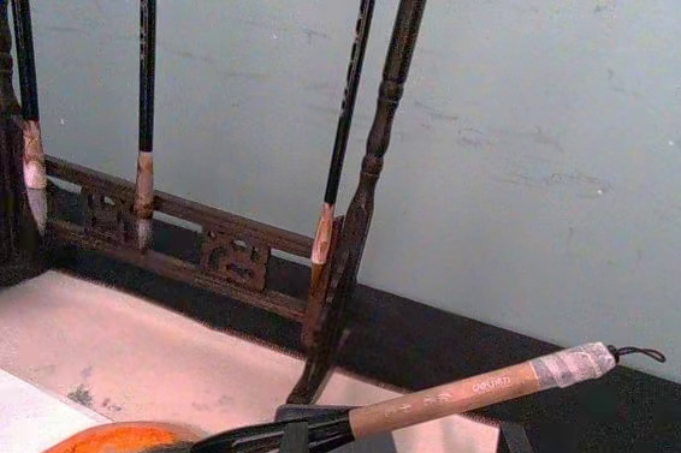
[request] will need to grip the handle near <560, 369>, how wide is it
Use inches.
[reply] about 0.5 in
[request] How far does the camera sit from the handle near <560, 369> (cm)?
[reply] about 19.5 cm
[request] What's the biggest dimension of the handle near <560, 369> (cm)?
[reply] about 11.3 cm
